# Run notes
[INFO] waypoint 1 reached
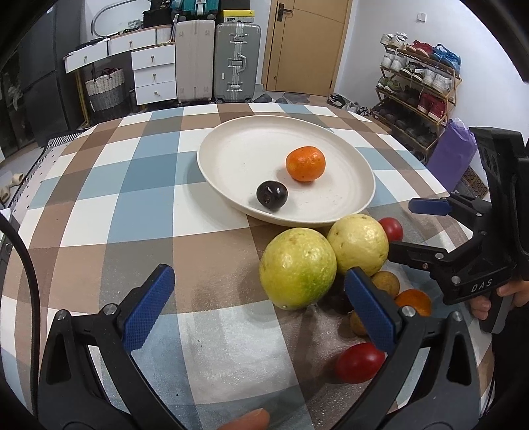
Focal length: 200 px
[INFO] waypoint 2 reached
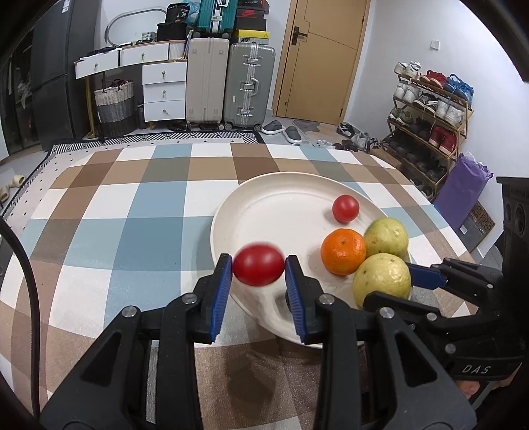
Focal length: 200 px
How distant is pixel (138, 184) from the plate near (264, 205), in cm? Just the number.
16.3

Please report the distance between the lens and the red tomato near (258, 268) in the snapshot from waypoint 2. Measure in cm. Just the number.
10.8

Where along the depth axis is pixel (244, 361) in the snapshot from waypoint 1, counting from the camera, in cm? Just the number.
9.9

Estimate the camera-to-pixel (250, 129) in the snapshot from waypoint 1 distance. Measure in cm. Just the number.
26.6

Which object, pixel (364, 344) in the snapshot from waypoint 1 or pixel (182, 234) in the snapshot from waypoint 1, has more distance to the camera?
pixel (182, 234) in the snapshot from waypoint 1

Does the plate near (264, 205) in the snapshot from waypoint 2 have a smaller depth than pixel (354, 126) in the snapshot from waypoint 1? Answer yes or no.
Yes.

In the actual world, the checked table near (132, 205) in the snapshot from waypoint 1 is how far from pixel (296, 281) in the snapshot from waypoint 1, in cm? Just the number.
16.7

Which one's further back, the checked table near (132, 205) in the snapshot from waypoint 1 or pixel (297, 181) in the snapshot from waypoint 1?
pixel (297, 181) in the snapshot from waypoint 1

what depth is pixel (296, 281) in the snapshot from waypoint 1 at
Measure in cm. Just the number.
9.9

